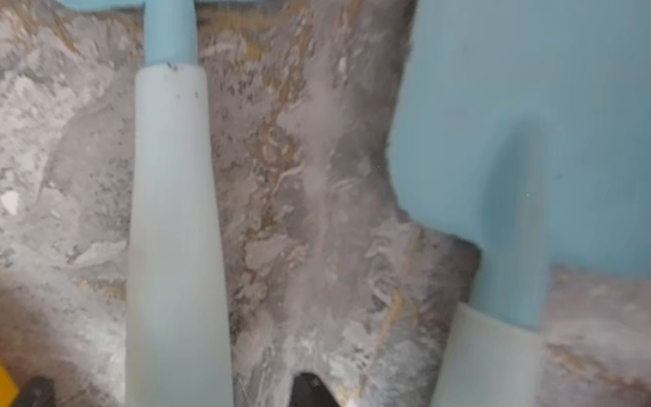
depth at the spot at pixel (425, 63) (mm) = 122
the spot at pixel (537, 245) distance to camera (mm) = 135
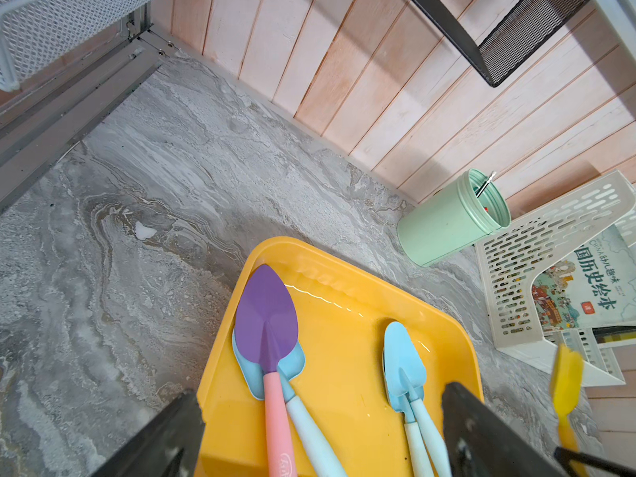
depth at the purple shovel at (266, 318) (mm) = 293
the spot at pixel (140, 289) distance to camera (mm) = 274
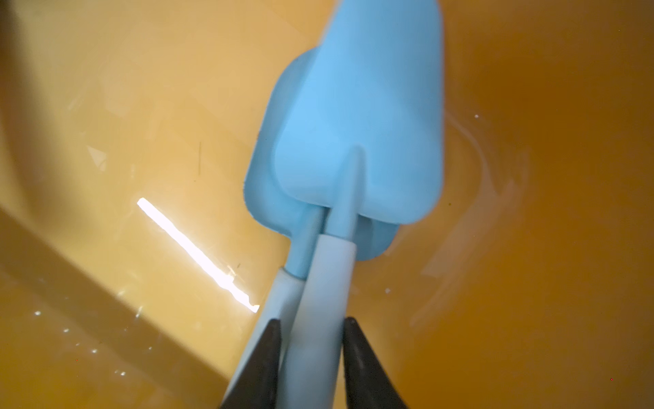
depth at the top blue shovel at (361, 123) (mm) = 95
the spot at pixel (315, 286) distance to camera (mm) = 82
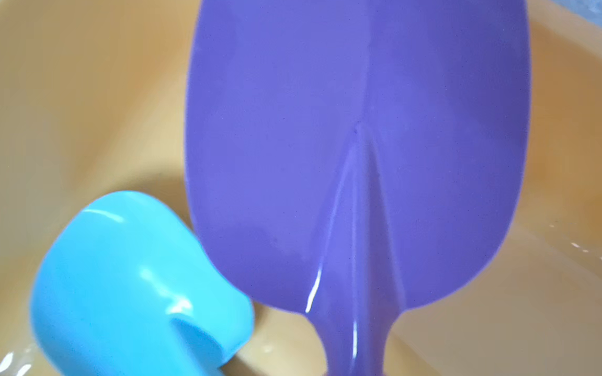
depth at the spot at pixel (114, 297) (mm) = 154
the purple shovel at (359, 122) distance to camera (mm) = 67
